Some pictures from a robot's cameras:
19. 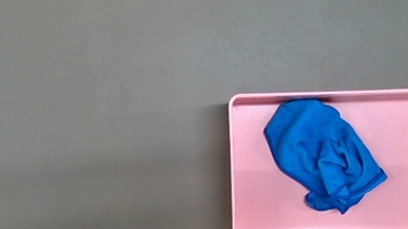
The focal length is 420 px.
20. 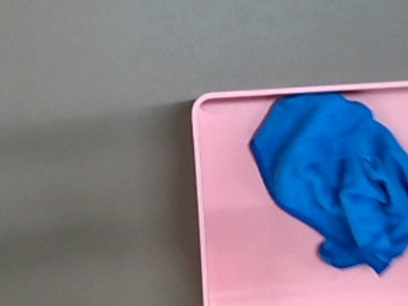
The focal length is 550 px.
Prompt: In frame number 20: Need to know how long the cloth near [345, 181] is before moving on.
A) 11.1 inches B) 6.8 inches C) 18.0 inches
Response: B

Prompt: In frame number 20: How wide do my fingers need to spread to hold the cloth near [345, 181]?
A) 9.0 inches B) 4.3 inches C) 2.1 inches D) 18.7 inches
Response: B

